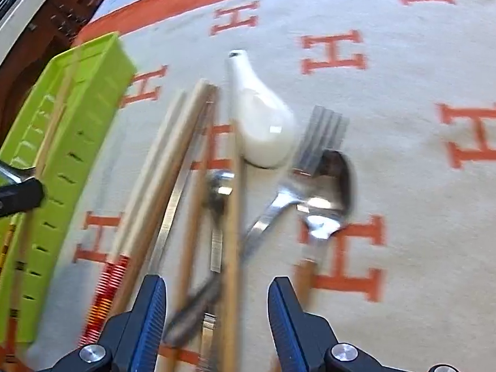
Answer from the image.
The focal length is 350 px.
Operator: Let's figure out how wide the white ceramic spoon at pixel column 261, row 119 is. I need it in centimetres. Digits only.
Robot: 3.7
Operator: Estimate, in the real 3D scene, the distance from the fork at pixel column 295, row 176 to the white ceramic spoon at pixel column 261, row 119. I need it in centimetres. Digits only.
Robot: 4.2
